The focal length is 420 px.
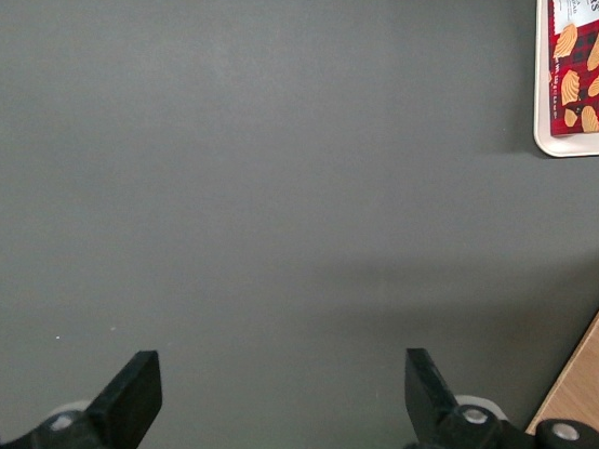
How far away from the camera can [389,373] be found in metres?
0.599

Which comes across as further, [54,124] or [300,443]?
[300,443]

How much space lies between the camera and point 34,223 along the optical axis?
58.5cm

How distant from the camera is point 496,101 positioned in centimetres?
52.6

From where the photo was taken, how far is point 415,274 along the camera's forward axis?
0.571 m

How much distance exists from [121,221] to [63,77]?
200mm

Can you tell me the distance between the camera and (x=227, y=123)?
0.548 m

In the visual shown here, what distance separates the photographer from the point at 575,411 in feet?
1.751

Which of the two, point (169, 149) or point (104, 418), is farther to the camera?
point (169, 149)

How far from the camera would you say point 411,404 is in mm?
139

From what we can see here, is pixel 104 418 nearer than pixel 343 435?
Yes

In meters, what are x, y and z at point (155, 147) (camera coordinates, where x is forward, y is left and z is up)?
(0.558, 0.191, 0.102)

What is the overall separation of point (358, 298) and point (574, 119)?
0.346 m

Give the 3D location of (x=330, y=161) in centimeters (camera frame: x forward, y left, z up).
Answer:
(55.0, -4.1, 8.2)

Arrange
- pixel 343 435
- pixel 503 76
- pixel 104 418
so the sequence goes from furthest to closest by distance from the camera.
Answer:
1. pixel 343 435
2. pixel 503 76
3. pixel 104 418

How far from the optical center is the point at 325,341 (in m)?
0.595

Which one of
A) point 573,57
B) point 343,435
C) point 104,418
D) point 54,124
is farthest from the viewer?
point 343,435

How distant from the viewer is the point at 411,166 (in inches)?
21.46

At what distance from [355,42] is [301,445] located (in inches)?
22.46

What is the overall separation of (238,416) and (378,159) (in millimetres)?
422

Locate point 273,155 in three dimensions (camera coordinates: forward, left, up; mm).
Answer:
(552, 35, 91)

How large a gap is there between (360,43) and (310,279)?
1.033ft

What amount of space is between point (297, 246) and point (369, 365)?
0.659 ft
